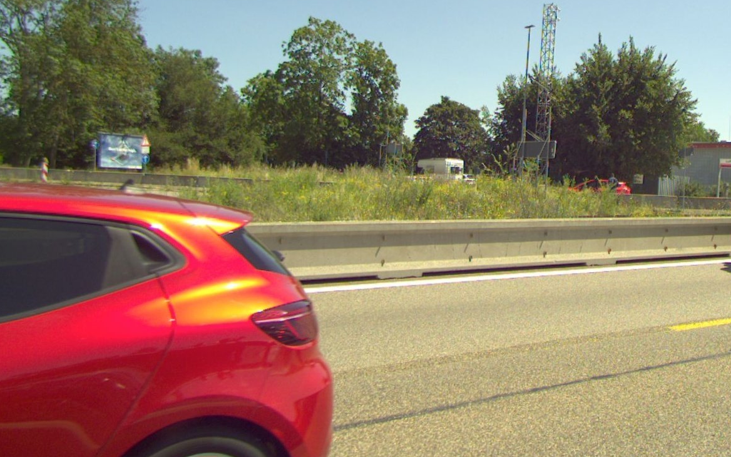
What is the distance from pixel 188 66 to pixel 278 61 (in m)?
19.1

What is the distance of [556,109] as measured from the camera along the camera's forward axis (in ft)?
110

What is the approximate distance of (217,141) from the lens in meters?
65.9

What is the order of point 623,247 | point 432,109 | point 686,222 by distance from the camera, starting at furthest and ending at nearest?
point 432,109, point 686,222, point 623,247

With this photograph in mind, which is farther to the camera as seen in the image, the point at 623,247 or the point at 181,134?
the point at 181,134

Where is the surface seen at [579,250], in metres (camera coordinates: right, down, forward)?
(3.78, 0.40, 10.55)

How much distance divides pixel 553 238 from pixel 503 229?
108 cm

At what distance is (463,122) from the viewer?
69.4m

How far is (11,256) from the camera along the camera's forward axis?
2.43 metres

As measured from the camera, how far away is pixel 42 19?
56.8m

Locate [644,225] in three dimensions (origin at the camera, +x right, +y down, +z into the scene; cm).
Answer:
(536, -2, 1122)

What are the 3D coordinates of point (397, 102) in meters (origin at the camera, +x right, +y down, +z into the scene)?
(3.02, -11.21, 57.04)

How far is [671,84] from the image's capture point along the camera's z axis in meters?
32.1

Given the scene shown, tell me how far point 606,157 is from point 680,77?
5992mm

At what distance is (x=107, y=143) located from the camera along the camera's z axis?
5387 centimetres

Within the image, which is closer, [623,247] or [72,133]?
[623,247]

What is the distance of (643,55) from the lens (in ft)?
107

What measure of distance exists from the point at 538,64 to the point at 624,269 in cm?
3031

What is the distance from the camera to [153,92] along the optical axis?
58784 millimetres

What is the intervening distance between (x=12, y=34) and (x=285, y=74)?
20043mm

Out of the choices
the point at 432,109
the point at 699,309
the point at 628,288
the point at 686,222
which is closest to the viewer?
the point at 699,309

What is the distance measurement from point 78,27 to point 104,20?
3.04 meters

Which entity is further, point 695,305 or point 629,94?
point 629,94
